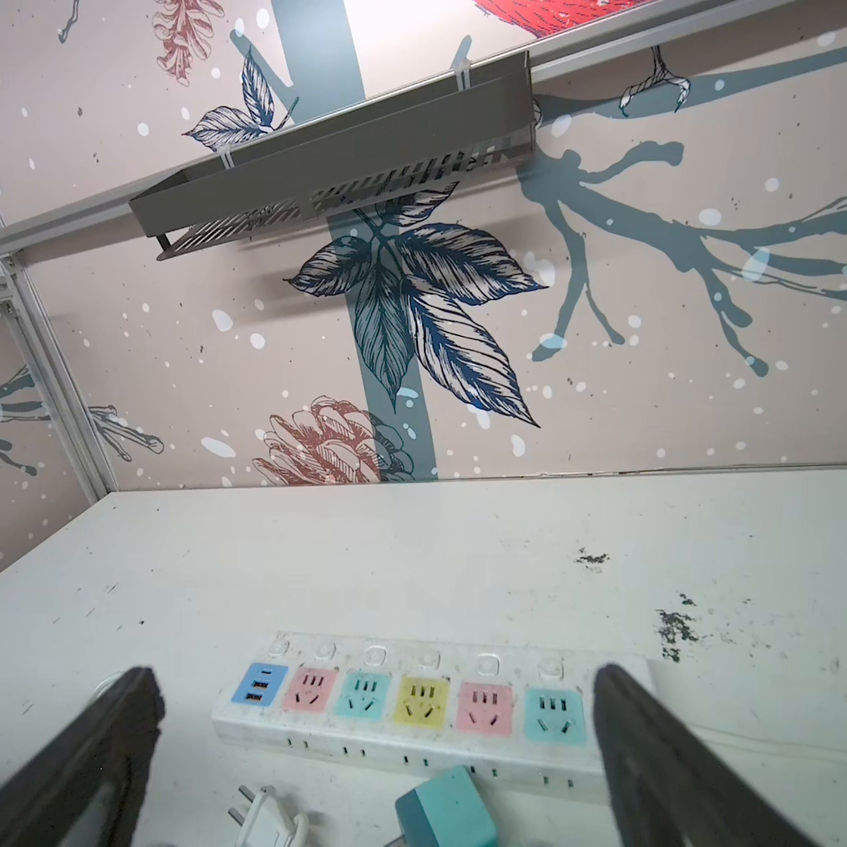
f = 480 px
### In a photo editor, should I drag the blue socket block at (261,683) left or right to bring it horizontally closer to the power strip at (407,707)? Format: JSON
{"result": "right"}

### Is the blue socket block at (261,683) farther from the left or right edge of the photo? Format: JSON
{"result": "right"}

